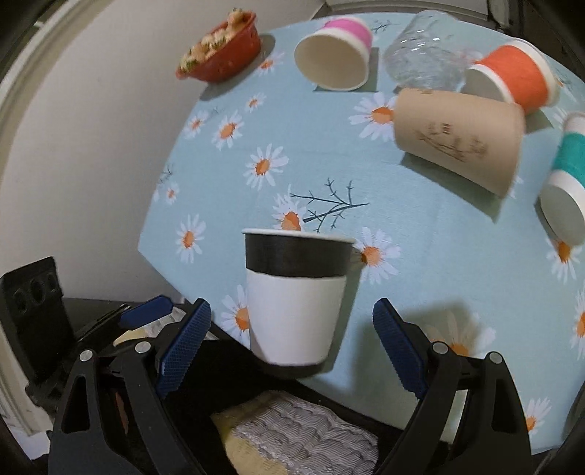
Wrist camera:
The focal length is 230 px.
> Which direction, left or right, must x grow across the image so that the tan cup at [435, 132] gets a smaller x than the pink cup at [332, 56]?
left
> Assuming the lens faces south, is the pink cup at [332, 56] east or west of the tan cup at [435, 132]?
east
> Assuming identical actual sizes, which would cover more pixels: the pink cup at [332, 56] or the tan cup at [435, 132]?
the tan cup
